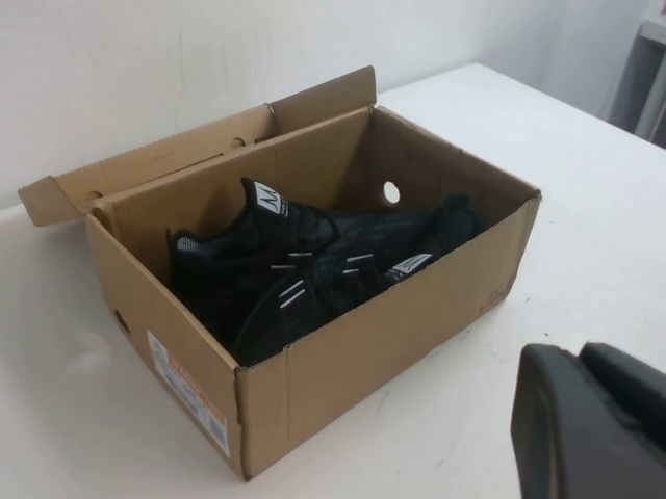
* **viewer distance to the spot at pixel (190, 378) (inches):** 17.8
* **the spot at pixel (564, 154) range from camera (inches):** 33.9
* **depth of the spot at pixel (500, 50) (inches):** 44.0
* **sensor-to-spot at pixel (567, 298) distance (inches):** 25.1
